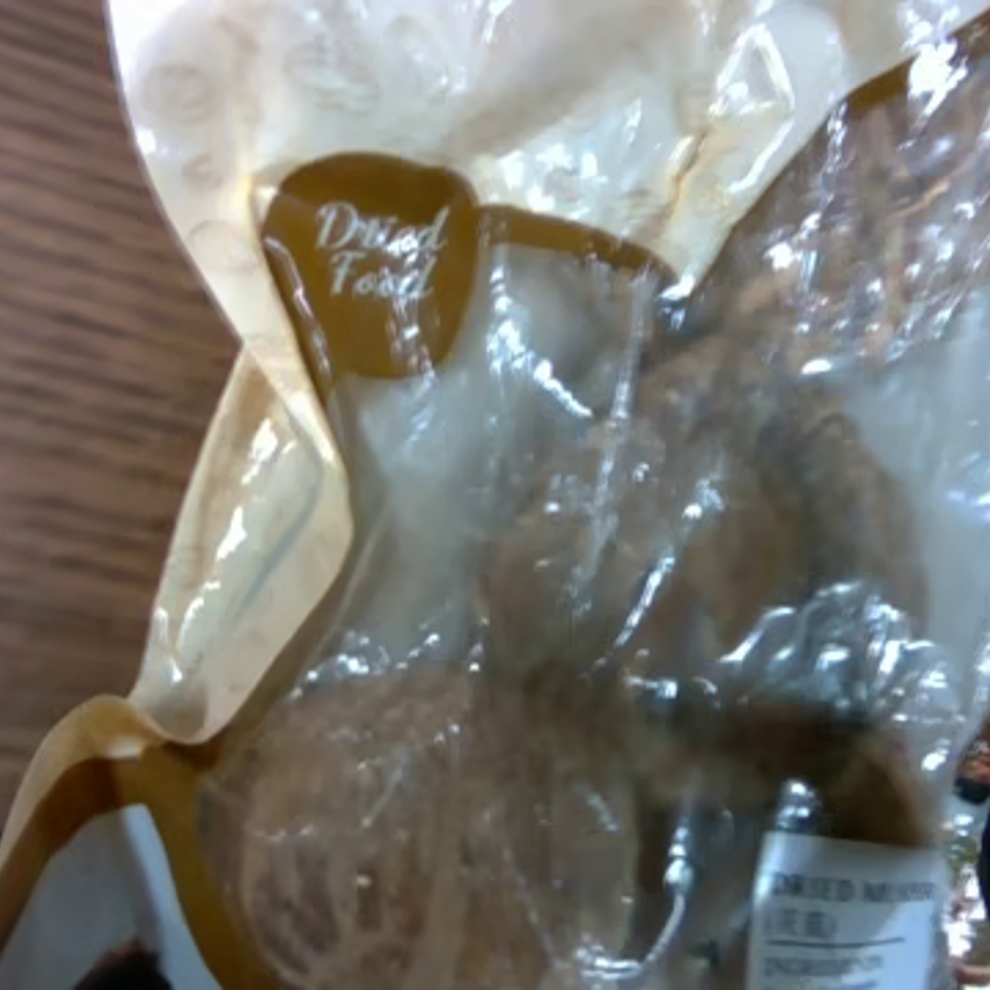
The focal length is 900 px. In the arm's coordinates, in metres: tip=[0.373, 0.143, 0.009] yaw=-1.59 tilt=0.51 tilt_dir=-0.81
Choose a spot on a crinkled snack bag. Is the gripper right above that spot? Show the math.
Crinkled snack bag: pixel (592, 306)
Where the gripper would land: (510, 755)
Error right in the picture: about 0.007 m
Error up in the picture: about 0.056 m
Picture right, in the arm's axes = (cos(yaw), sin(yaw)) = (cos(-1.59), sin(-1.59)) = (-0.019, -1.000)
Picture up, in the arm's axes = (-sin(yaw), cos(yaw)) = (1.000, -0.019)
Move = error right * picture right + error up * picture up = 0.007 * (-0.019, -1.000) + 0.056 * (1.000, -0.019) = (0.056, -0.008) m
Target = tip + move = (0.373, 0.143) + (0.056, -0.008) = (0.429, 0.135) m
Length of the move = sqrt(0.056^2 + (-0.008)^2) = 0.057 m
Lined up (within 0.02 m)? 0.057 >= 0.02, so no
